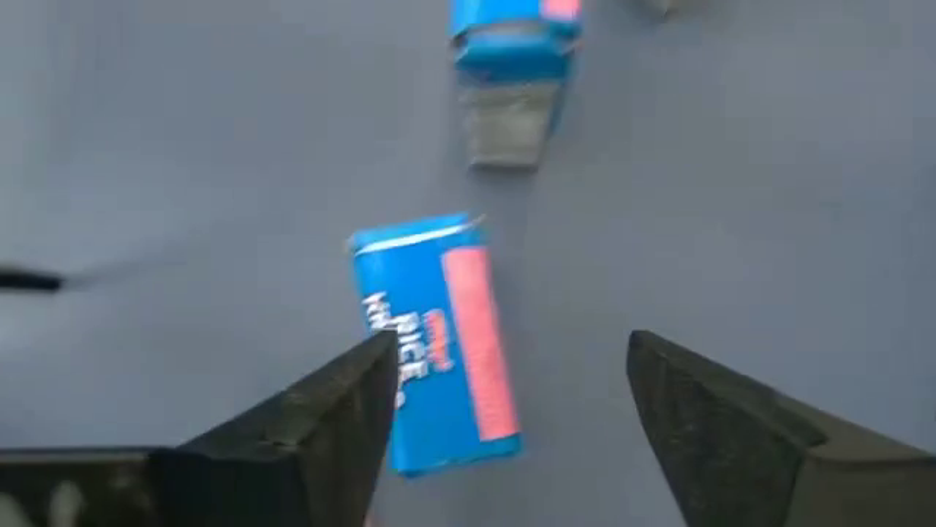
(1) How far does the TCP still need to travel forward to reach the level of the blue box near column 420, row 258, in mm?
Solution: 38
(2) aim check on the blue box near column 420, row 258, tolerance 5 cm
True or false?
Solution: true
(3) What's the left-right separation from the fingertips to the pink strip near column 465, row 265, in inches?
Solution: 0.5 left
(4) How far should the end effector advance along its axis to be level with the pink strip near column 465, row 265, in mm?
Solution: 36
